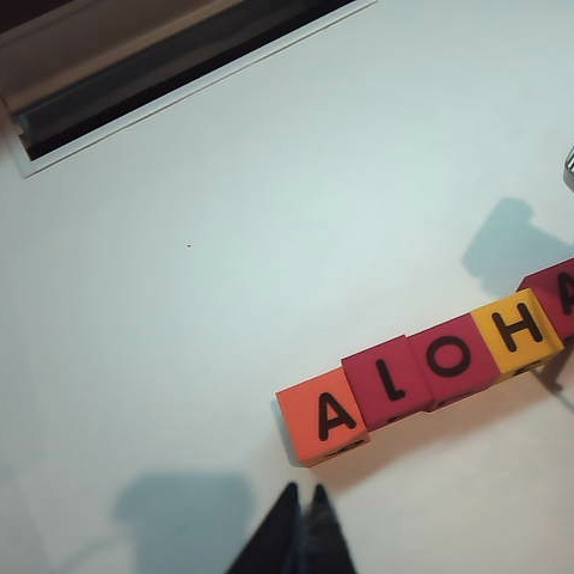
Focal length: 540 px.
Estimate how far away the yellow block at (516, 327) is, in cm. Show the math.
True span ≈ 5.2 cm
Opposite edges: (501, 298), (535, 364)
Span in the image = √((535 - 501)² + (364 - 298)²) = 74 px
Depth = focal length · true span / span in the image = 540 · 5.2 / 74 = 37.9 cm
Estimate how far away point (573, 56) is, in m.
0.54
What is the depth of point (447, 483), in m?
0.40
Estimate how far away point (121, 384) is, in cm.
43.9
